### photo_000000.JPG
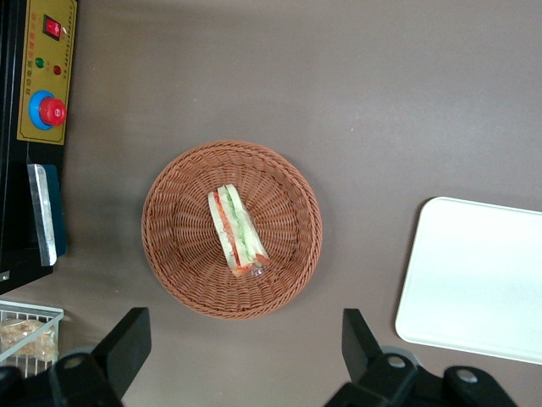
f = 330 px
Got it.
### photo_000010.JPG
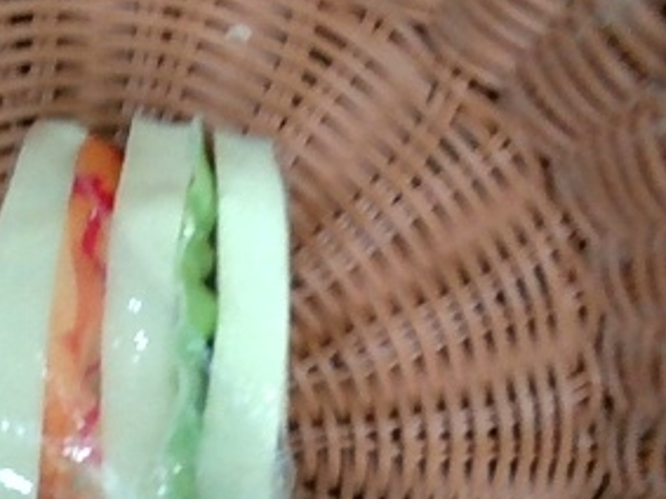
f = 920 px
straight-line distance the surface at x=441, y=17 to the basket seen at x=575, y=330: 0.07 m
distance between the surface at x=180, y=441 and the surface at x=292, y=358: 0.05 m
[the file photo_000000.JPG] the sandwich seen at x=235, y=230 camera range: 0.50 m
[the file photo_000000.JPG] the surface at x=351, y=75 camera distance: 0.53 m
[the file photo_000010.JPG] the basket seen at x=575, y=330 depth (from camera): 0.19 m
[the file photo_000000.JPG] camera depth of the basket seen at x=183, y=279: 0.57 m
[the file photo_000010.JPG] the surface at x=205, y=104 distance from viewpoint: 0.18 m
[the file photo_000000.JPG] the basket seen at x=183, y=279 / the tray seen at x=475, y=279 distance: 0.50 m
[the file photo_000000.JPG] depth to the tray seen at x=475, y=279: 0.56 m
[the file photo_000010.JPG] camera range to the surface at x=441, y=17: 0.18 m
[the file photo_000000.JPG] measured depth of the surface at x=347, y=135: 0.54 m
